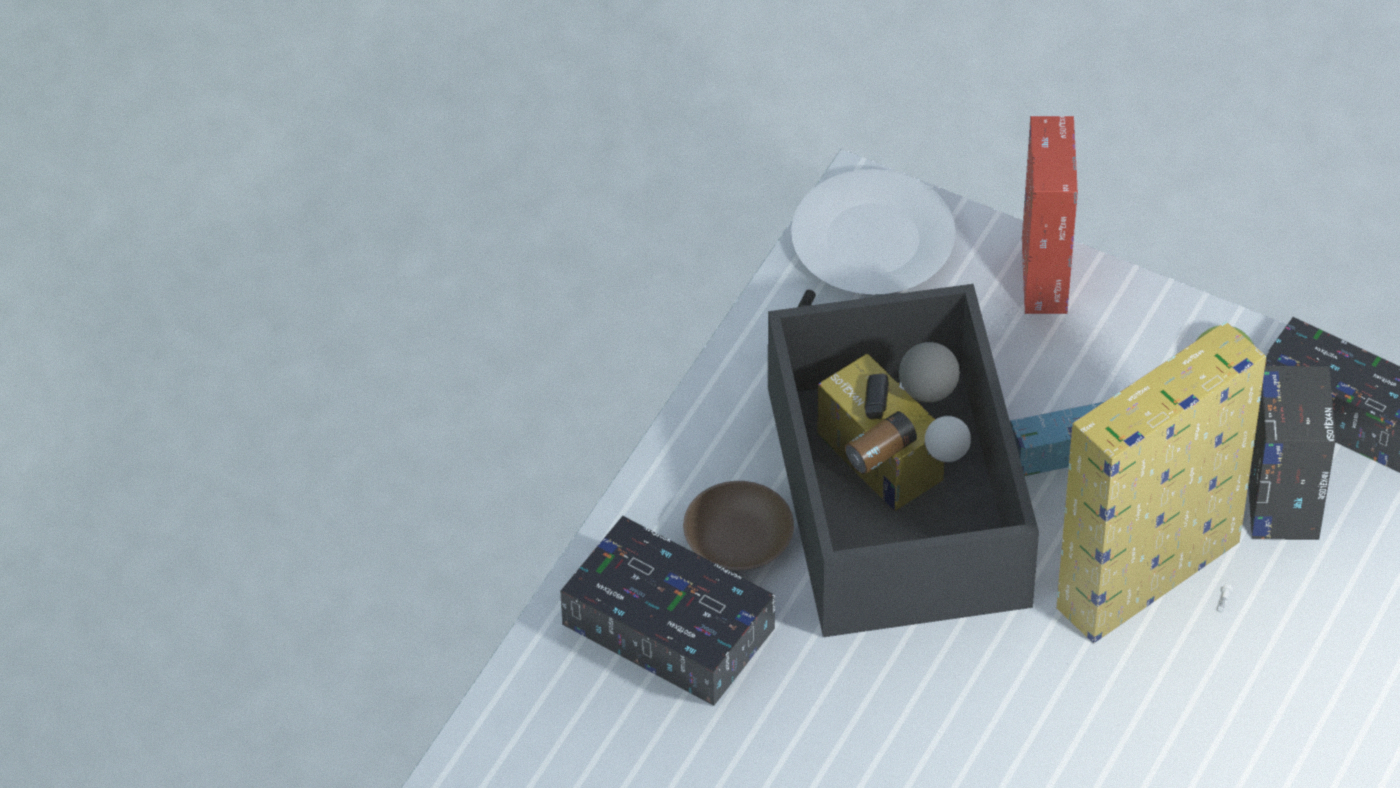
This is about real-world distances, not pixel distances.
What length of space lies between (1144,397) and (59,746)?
4.784 feet

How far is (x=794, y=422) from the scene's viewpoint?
4165 mm

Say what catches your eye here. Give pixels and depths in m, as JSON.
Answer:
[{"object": "bowl", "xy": [738, 525], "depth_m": 4.236}, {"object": "ball", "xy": [947, 439], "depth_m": 4.161}]

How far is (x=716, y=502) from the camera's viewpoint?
13.921 ft

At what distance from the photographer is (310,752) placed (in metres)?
4.85

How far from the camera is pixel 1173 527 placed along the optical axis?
4102mm

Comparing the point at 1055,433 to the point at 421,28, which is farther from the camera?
the point at 421,28

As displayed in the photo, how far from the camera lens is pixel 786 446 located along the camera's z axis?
4.25 metres

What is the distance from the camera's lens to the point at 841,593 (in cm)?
410.8

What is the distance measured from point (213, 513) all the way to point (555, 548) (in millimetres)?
392

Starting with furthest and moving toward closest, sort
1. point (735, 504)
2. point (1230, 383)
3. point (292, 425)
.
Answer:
1. point (292, 425)
2. point (735, 504)
3. point (1230, 383)

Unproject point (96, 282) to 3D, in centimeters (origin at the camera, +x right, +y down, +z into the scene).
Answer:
(-71.3, -13.2, 526.3)

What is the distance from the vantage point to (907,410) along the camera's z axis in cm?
421.9

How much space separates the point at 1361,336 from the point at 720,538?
1239 mm

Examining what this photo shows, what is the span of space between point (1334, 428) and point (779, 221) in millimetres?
1317

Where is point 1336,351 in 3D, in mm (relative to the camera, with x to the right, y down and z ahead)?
(611, -41, 4278)

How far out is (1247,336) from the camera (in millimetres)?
4314
